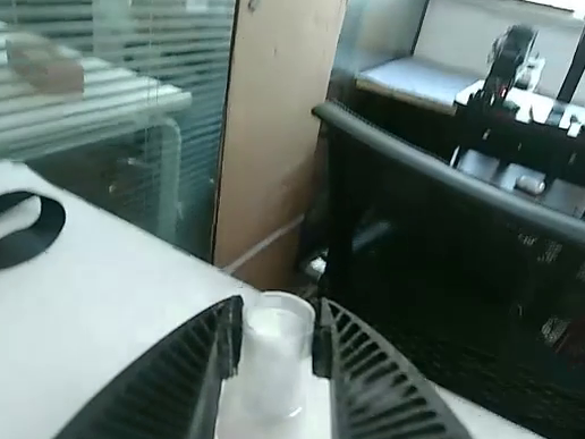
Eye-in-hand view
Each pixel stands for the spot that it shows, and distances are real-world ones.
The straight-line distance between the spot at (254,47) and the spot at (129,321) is 65.0 centimeters.
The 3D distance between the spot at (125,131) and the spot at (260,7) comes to 33.3 centimeters.
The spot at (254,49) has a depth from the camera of 97.5 centimeters.
